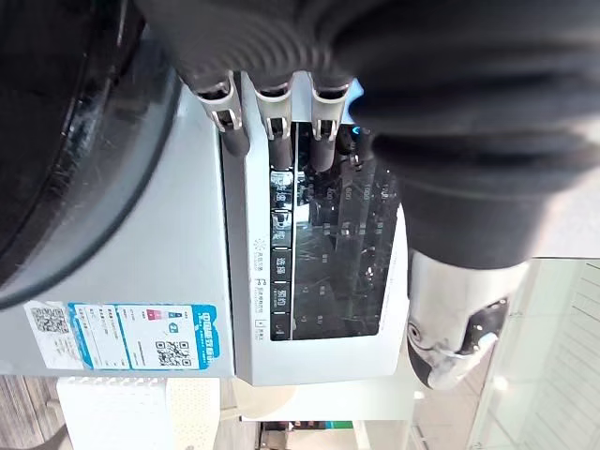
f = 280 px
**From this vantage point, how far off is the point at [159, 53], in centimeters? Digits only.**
11.9

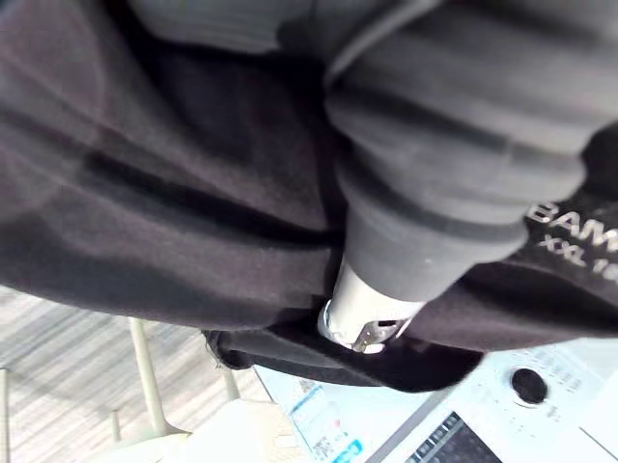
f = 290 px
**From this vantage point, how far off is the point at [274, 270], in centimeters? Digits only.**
9.2

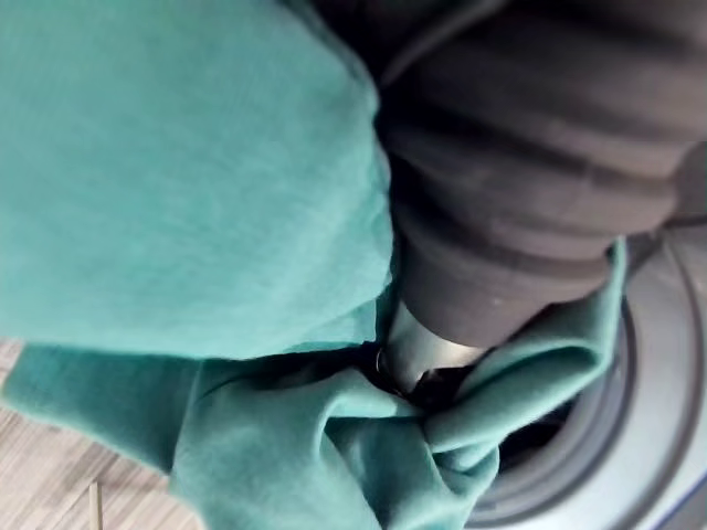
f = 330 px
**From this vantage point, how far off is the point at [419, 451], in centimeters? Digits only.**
8.0

